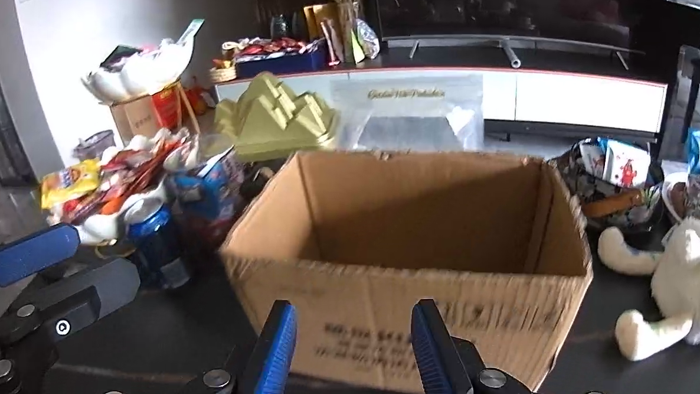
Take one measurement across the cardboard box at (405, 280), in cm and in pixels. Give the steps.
Real size ≈ 20.0 cm
Edge pixels: (404, 391), (407, 153)
Size in the image = √((407 - 404)² + (391 - 153)²) = 238 px
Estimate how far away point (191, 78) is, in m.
2.605
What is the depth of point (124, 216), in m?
0.404
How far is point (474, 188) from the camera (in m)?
0.307
